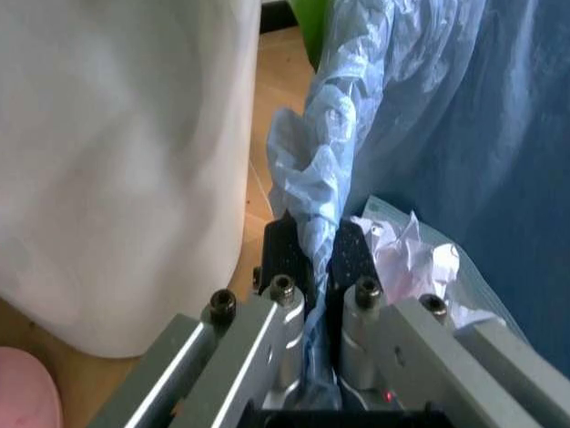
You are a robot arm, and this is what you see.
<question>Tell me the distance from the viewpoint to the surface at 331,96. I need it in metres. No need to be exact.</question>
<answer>about 0.12 m</answer>
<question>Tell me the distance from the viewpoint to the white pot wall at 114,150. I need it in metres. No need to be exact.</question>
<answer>about 0.20 m</answer>
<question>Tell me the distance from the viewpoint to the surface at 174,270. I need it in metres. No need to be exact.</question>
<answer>about 0.33 m</answer>
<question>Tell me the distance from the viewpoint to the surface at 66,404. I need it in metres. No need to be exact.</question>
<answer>about 0.39 m</answer>
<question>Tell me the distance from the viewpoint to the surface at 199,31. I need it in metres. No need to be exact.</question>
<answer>about 0.19 m</answer>
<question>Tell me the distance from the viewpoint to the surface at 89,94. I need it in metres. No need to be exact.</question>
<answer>about 0.16 m</answer>
